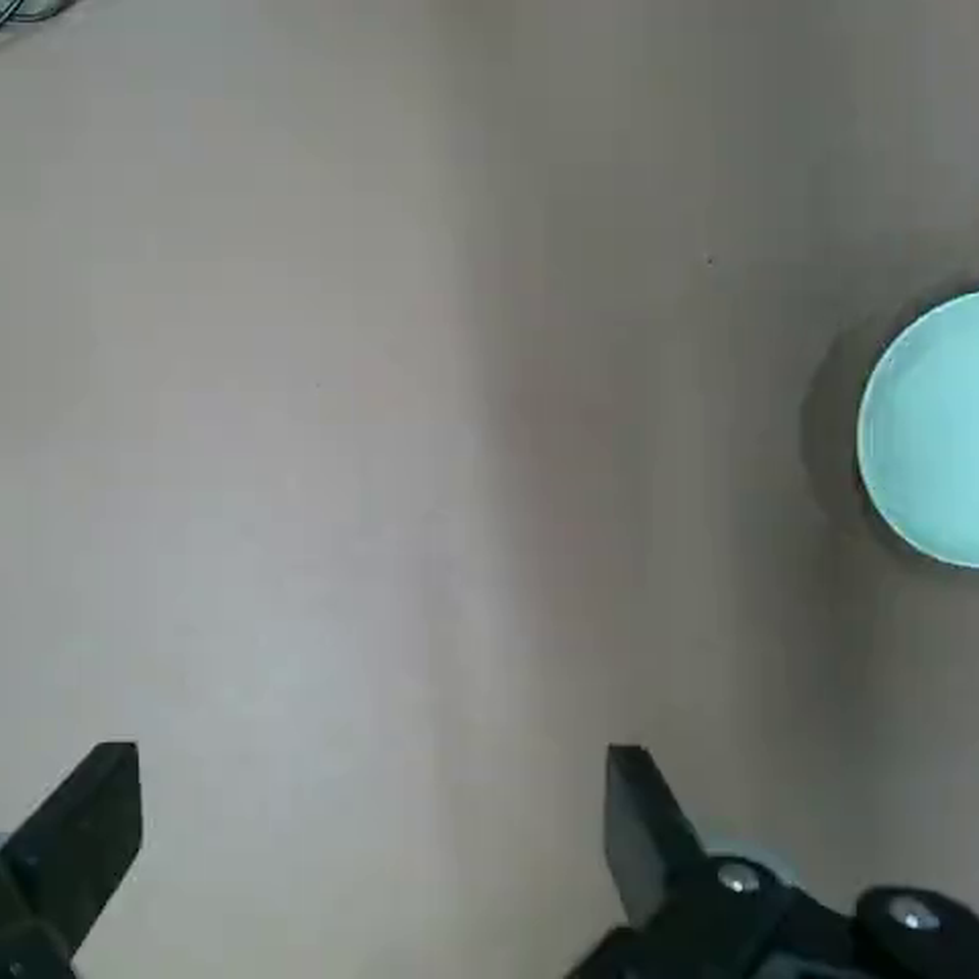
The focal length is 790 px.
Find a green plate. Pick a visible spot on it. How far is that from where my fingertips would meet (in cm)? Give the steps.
Where the fingertips would meet: pixel (377, 757), depth ≈ 15.6 cm
Green plate: pixel (969, 427), depth ≈ 57.5 cm
Forward = object depth - fingertip depth = 57.5 - 15.6 = 41.9 cm
Right of the fingertips ≈ 41.2 cm
Down from the fingertips ≈ -10.5 cm
Total distance = sqrt(forward^2 + right^2 + down^2) = sqrt(41.9^2 + 41.2^2 + (-10.5)^2) = 59.7 cm
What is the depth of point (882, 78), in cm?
55.7
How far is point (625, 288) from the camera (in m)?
0.572
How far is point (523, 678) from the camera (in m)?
0.604
